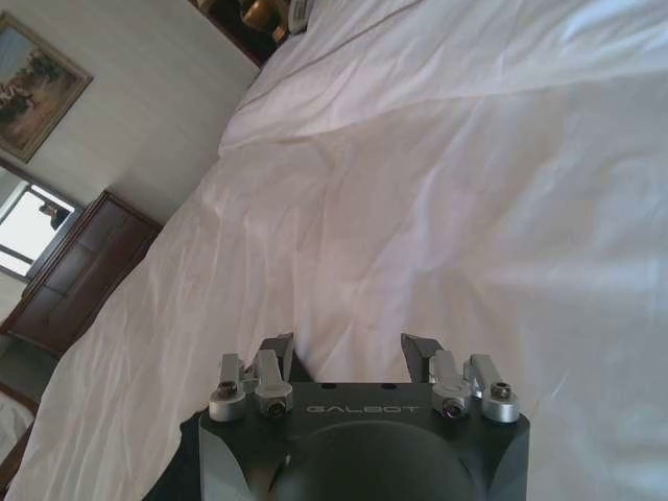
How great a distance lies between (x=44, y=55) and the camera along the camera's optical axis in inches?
113.00

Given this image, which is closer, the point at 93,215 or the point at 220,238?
the point at 220,238

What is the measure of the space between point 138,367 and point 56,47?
3.12m

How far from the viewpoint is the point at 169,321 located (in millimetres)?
827

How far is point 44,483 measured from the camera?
82.0 cm

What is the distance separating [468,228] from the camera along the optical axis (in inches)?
14.46

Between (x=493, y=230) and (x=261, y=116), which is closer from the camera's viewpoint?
(x=493, y=230)

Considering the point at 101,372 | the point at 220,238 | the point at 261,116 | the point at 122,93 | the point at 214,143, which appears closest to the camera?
the point at 220,238

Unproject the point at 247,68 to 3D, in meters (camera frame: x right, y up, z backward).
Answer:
(-0.698, 1.596, -3.490)

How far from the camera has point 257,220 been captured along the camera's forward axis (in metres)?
0.77

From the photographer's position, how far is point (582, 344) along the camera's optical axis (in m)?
0.25

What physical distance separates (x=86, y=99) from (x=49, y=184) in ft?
2.26

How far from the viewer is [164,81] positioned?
3236mm

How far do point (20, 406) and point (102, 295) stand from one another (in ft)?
2.67

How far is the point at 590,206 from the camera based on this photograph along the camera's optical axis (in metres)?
0.29

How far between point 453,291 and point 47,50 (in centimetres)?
360.9

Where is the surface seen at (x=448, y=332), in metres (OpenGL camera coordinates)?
(0.094, -0.062, -0.323)

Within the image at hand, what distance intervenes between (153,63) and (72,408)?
115.37 inches

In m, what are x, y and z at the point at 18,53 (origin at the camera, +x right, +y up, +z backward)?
(-2.152, 1.390, -2.808)

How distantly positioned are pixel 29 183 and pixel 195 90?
1.42 metres

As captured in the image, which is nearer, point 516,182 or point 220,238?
point 516,182

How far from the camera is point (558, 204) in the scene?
1.017ft

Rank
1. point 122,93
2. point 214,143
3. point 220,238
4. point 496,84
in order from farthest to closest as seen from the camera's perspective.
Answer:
point 214,143, point 122,93, point 220,238, point 496,84
